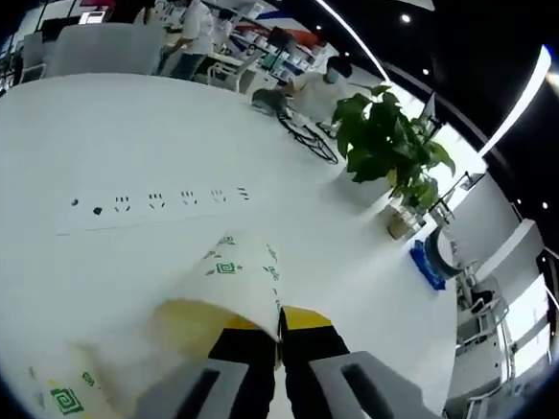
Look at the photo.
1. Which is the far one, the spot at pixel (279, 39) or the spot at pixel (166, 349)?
the spot at pixel (279, 39)
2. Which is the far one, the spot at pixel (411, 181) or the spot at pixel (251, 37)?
the spot at pixel (251, 37)
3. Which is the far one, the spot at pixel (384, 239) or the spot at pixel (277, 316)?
the spot at pixel (384, 239)
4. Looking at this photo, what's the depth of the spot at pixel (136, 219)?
17.9 centimetres
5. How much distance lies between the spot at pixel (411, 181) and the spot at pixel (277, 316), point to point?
53.0 centimetres
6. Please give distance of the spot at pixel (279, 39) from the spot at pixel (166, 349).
413.6 centimetres
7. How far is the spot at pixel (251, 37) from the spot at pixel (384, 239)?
509.5 centimetres
